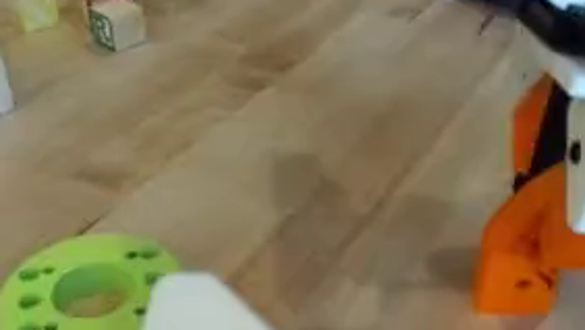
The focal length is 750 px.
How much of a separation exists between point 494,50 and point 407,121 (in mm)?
143

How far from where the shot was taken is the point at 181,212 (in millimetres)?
449

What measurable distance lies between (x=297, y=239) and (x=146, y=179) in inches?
4.26

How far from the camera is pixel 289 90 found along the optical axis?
56.9 cm

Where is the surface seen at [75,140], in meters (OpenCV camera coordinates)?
(-0.141, -0.016, 0.511)

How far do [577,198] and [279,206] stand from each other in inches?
8.03

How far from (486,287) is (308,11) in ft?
1.24

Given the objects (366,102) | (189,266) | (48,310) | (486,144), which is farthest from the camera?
(366,102)

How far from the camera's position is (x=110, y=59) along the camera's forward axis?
60.3cm

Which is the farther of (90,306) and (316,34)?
(316,34)

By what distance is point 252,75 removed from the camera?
0.58 meters

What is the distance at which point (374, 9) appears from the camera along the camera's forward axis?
0.69 meters

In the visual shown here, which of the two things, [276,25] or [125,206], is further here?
[276,25]

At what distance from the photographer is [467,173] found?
485mm

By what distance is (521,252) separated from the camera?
1.179 feet

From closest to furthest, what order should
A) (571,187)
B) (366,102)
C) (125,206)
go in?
1. (571,187)
2. (125,206)
3. (366,102)

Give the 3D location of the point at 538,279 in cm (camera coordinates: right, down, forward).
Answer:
(12.3, 5.7, 36.8)

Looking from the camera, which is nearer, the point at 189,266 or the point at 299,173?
the point at 189,266

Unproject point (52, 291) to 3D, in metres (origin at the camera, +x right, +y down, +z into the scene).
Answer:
(-0.114, 0.061, 0.372)

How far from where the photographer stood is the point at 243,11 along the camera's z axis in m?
0.68

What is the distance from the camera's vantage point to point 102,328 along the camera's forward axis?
0.35 meters

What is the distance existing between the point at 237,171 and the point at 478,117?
18.3 centimetres

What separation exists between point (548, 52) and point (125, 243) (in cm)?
23.1
